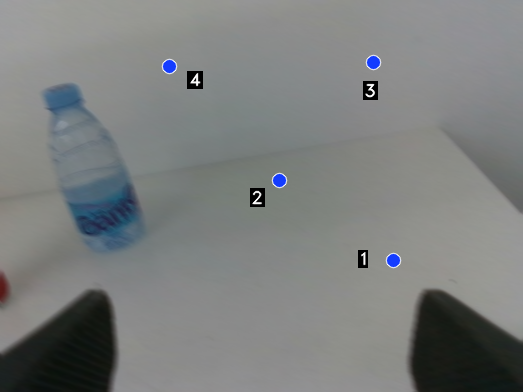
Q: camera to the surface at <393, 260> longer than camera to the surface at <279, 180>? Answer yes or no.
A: no
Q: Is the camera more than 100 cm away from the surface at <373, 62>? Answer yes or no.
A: no
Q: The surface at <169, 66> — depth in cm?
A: 58 cm
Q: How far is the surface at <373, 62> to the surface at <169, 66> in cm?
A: 24 cm
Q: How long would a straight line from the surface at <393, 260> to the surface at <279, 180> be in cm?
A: 20 cm
